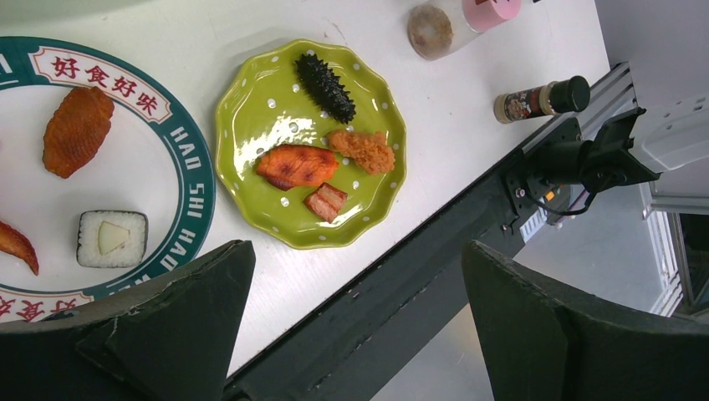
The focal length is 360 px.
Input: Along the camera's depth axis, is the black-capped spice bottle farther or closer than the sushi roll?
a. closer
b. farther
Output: b.
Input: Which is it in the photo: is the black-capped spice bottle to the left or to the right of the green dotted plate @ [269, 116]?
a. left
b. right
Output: b.
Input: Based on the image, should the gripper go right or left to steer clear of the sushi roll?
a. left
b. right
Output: b.
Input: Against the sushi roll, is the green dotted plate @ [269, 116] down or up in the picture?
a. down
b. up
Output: b.
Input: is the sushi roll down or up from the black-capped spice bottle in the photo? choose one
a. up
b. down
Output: b.
